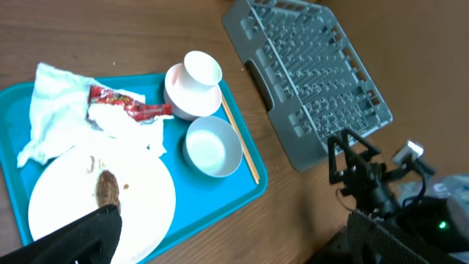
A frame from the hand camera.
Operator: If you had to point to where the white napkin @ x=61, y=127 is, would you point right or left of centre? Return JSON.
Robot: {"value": "left"}
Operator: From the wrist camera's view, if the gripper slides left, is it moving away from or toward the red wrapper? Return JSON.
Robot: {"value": "toward"}
